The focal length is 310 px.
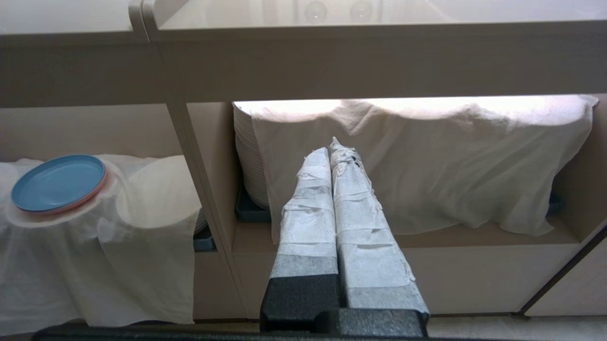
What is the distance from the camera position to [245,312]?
0.892m

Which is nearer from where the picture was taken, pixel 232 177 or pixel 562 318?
pixel 232 177

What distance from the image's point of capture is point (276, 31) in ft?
1.177

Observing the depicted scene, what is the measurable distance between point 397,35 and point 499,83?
168mm

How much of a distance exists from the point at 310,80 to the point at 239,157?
33.3 cm

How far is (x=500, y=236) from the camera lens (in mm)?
697

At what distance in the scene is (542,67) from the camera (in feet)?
1.297

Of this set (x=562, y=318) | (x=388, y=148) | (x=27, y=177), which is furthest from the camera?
(x=562, y=318)

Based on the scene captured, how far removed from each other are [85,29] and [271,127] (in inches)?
12.15

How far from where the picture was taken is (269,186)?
669 millimetres

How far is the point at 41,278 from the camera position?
0.686 m

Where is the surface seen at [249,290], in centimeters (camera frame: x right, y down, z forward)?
(-14.4, 31.0, 80.0)

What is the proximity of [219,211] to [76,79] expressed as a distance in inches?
12.70

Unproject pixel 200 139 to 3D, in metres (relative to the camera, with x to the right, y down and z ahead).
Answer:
(-0.170, -0.055, 0.498)

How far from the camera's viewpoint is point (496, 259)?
71.7 centimetres

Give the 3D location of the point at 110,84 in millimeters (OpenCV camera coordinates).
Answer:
(-260, -120, 406)

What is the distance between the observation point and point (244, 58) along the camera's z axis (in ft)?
1.259

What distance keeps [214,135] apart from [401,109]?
1.179 feet

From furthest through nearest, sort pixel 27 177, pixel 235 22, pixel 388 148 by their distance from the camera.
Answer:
pixel 27 177, pixel 388 148, pixel 235 22

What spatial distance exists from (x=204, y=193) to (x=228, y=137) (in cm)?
14.5

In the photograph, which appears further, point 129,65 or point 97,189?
point 97,189

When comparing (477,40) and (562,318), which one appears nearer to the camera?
(477,40)

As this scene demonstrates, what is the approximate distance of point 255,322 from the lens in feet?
3.080
